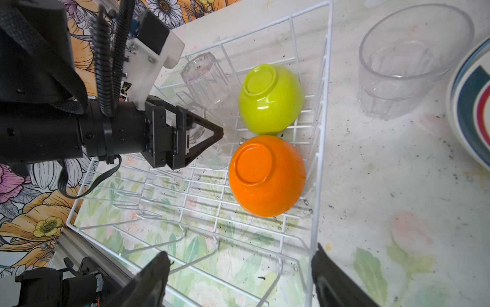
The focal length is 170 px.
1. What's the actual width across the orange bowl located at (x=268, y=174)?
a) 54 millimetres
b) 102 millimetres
b) 102 millimetres
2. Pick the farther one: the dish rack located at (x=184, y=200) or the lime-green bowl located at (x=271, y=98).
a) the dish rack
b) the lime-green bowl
a) the dish rack
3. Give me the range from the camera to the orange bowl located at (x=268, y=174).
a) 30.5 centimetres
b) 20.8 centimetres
b) 20.8 centimetres
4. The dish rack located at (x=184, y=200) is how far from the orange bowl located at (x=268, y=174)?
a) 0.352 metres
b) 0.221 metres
b) 0.221 metres
